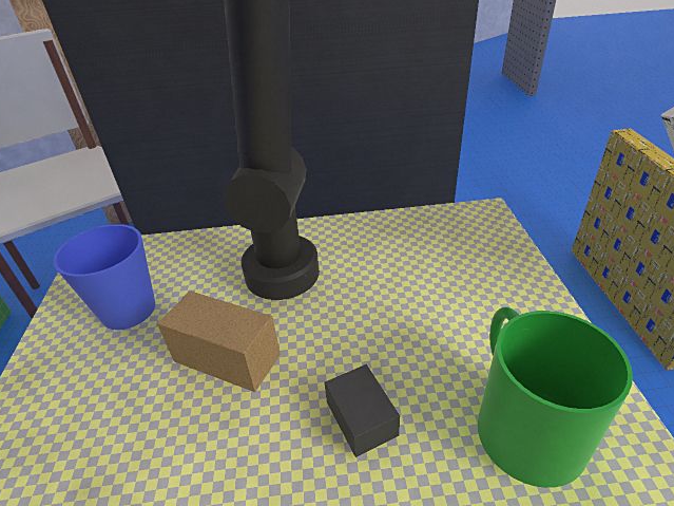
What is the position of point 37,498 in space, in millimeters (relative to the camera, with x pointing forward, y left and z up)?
(380, 243, -198)

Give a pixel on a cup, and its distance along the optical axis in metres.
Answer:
(115, 285), 0.473 metres

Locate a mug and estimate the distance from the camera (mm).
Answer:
[558,376], 399 mm

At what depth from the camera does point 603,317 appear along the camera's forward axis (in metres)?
1.525

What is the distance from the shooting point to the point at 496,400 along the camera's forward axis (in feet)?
1.136

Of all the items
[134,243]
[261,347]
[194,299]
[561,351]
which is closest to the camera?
[561,351]

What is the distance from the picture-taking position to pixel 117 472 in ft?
1.287

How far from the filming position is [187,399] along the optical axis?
44.4cm

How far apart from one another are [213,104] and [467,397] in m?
0.610

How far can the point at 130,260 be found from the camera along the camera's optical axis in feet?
1.547

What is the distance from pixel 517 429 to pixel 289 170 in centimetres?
31.0

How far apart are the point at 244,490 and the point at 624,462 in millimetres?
309

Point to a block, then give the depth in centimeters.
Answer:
(362, 410), 38.7 centimeters

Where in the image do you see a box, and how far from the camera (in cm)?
[220, 339], 42.2 cm

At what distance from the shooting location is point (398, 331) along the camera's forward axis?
0.494 metres

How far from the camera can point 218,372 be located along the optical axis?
451 mm

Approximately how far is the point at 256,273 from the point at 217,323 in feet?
0.335

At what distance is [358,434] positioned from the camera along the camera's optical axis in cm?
37.1

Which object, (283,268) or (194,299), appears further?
(283,268)

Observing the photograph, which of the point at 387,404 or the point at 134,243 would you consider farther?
the point at 134,243

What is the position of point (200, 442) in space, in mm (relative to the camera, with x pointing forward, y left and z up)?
(409, 120, -166)
